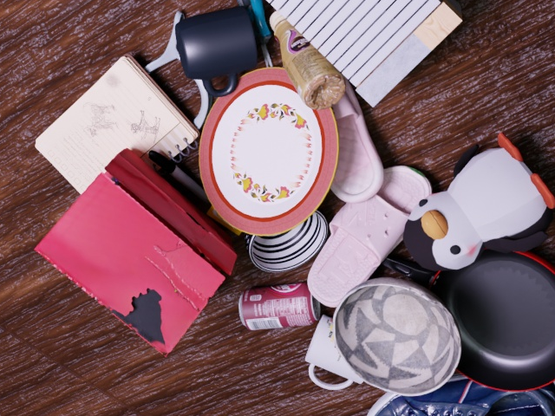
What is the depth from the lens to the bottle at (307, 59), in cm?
103.0
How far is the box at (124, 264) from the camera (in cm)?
103.1
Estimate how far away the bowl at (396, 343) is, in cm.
110.9
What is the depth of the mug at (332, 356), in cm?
119.8
